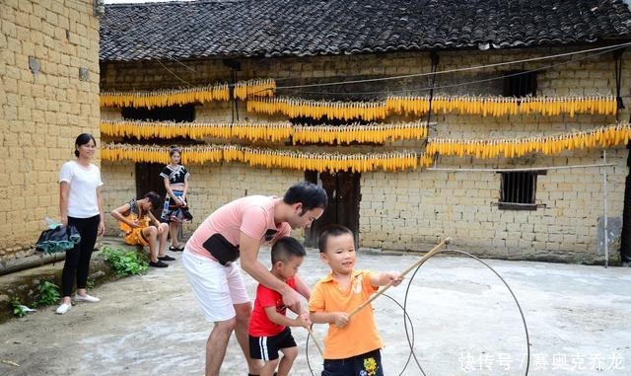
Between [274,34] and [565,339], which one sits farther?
[274,34]

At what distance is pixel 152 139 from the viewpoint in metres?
11.3

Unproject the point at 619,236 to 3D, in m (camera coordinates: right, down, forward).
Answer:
(5.61, 0.89, 9.15)

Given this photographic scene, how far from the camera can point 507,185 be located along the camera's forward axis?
32.0ft

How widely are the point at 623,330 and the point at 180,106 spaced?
9134 mm

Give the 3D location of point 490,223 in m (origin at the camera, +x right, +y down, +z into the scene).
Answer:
(3.43, 0.70, 9.72)

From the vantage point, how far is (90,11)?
7.57 meters

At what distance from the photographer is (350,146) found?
10.3 metres

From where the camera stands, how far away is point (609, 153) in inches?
359

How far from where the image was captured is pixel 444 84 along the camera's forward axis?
9867 mm

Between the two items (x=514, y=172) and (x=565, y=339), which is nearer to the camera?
(x=565, y=339)

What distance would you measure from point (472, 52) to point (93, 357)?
27.4 ft

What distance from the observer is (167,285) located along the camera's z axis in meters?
6.86

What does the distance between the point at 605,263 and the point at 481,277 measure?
9.52 ft

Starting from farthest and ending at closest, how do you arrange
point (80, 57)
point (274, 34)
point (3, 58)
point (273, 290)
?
point (274, 34), point (80, 57), point (3, 58), point (273, 290)

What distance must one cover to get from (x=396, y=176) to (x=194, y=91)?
4.63m

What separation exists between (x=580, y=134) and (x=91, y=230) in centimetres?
804

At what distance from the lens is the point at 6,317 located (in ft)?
17.1

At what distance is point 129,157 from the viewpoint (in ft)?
36.0

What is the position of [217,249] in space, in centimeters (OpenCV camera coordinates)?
(-64, 40, 326)

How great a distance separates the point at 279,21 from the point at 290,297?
989 centimetres

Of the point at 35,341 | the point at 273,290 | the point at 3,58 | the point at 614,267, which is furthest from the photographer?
the point at 614,267
